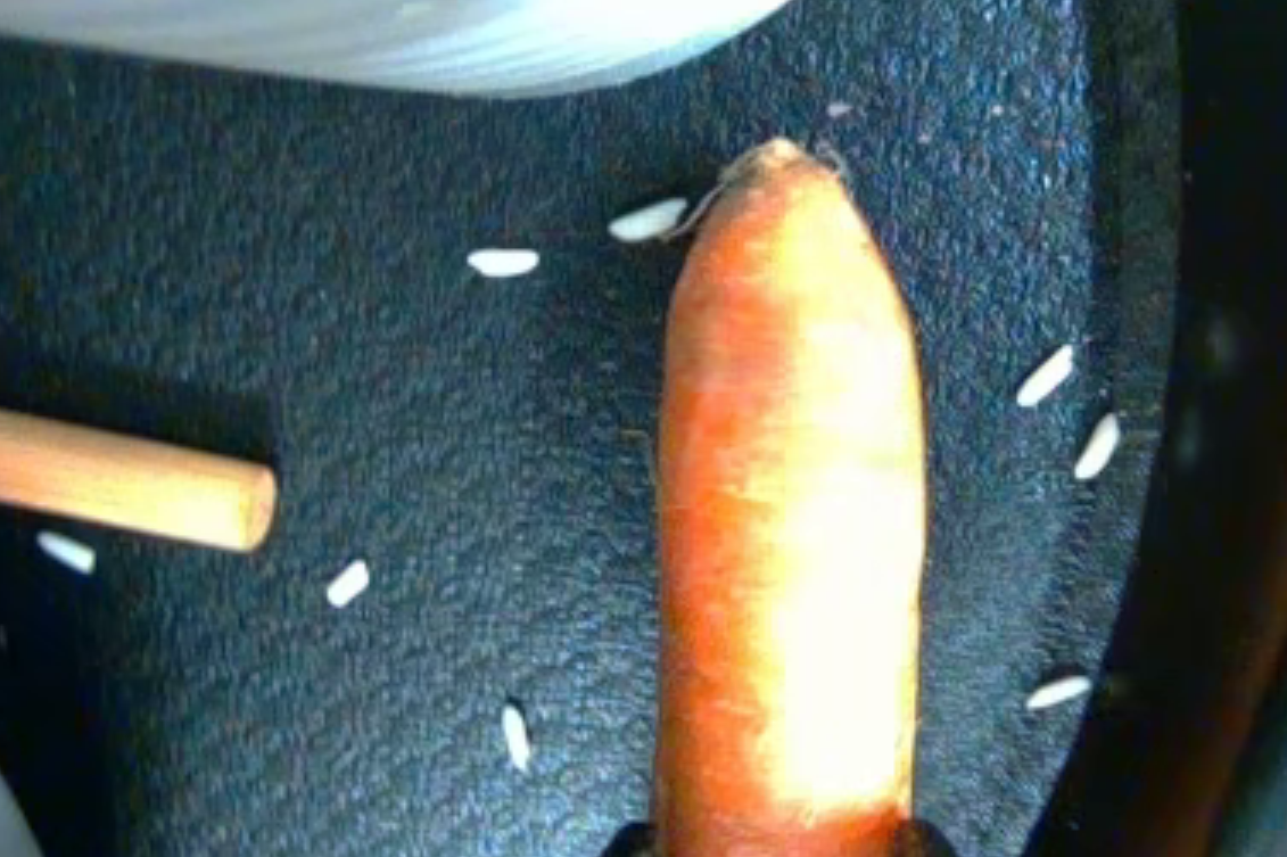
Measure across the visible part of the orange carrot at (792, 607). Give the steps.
Physical size ≈ 2.1 cm
Edges: (663, 607), (920, 607)
Size in the image = 920 - 663 = 257 px
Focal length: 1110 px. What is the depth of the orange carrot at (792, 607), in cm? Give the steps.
Depth = focal length · physical size / size in the image = 1110 · 2.1 / 257 = 9.1 cm
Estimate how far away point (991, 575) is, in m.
0.109
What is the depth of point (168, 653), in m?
0.113
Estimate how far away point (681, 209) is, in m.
0.095
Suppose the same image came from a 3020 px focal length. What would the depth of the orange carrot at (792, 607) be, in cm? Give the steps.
Depth = focal length · physical size / size in the image = 3020 · 2.1 / 257 = 24.7 cm
